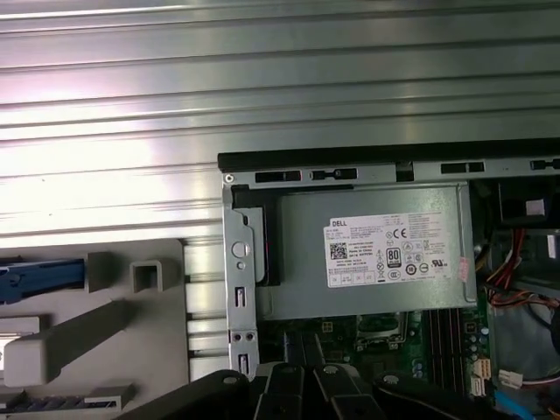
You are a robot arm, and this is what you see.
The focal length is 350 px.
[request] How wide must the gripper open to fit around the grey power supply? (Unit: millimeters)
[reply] 76 mm
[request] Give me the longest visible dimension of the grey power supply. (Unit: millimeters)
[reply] 120 mm
